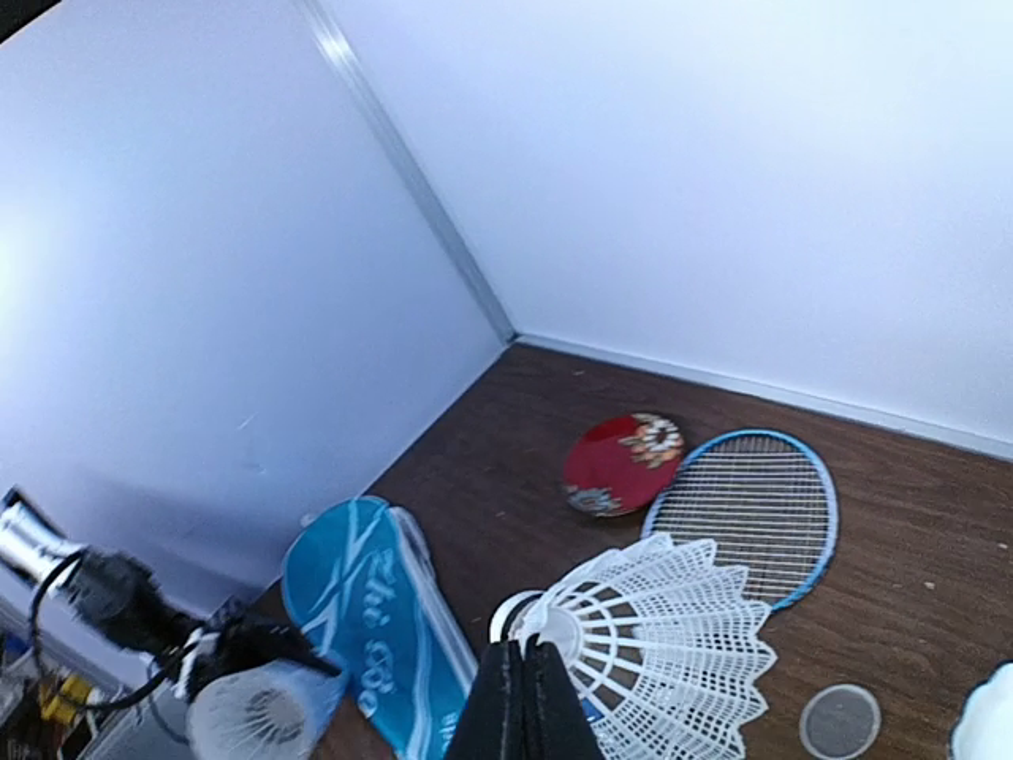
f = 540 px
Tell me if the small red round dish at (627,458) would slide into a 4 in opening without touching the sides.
No.
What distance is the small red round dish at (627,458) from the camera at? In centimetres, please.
65.3 cm.
